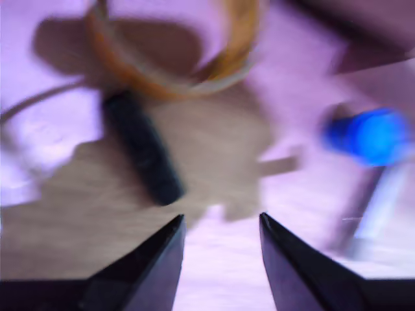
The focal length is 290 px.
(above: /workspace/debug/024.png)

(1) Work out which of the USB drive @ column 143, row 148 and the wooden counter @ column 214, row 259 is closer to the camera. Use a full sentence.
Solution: Of the USB drive @ column 143, row 148 and the wooden counter @ column 214, row 259, nearest the camera position is the USB drive.
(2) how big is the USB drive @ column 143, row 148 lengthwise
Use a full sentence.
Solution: The actual length of the USB drive @ column 143, row 148 is close to 70 mm.
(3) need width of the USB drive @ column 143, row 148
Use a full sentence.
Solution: Edge to edge, the USB drive @ column 143, row 148 spans 22 mm.
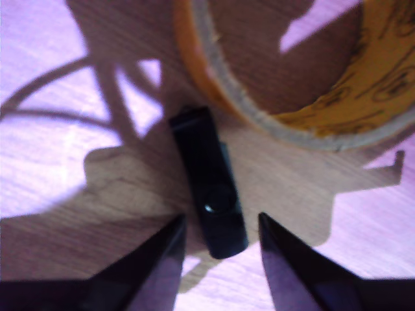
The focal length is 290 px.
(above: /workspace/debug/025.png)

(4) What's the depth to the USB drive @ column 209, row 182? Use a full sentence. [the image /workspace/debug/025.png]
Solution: The depth of the USB drive @ column 209, row 182 is 122 mm.
